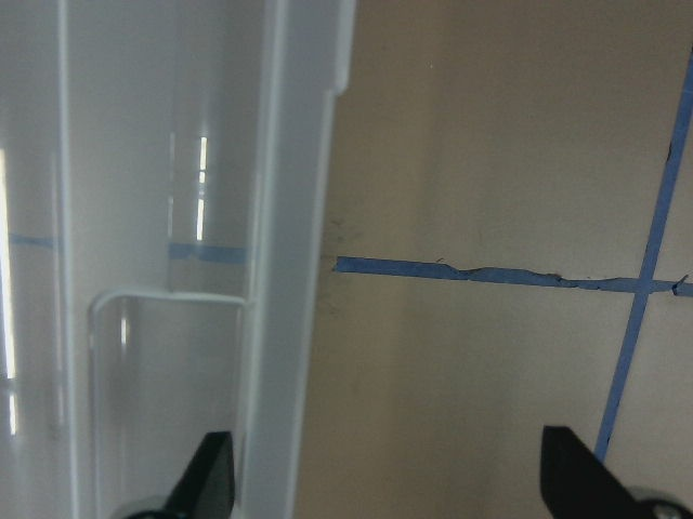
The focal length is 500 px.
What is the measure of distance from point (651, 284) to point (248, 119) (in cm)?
28.7

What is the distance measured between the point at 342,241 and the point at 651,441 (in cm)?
28.2

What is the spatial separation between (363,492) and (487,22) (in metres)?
0.325

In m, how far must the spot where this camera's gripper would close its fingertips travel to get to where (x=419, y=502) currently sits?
0.247

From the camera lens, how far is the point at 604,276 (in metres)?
0.336

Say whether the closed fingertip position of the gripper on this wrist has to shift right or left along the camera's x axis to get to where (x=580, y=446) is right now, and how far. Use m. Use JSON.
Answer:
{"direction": "right", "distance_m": 0.049}

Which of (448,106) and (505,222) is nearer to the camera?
(448,106)

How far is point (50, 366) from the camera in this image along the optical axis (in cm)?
31.8

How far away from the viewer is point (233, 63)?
0.282 m

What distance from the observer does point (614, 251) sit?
1.091 feet

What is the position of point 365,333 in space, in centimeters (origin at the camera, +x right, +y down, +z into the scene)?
(0.8, 5.1, 33.2)

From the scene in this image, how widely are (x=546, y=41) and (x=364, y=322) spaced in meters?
0.204

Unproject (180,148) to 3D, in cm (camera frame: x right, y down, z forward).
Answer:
(-10.1, -6.3, 29.1)

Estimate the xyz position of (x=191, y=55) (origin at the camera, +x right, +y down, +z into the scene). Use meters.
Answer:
(-0.090, -0.112, 0.279)

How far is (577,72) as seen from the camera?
0.300 m

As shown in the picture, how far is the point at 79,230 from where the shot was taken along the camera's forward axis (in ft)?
0.978

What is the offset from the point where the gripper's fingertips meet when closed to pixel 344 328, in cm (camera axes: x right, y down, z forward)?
(-1.6, -1.3, 17.0)

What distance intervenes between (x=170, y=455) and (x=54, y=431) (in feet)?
0.251

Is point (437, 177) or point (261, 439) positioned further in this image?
point (261, 439)

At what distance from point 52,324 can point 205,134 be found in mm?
154

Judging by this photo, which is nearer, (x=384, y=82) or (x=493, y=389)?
(x=384, y=82)

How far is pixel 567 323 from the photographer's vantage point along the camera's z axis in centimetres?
34.3

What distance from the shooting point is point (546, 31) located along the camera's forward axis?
0.960 feet

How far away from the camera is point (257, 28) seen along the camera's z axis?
0.279m

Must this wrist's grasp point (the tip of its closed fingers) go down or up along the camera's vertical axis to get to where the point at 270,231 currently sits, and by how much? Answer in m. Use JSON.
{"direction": "up", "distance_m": 0.075}
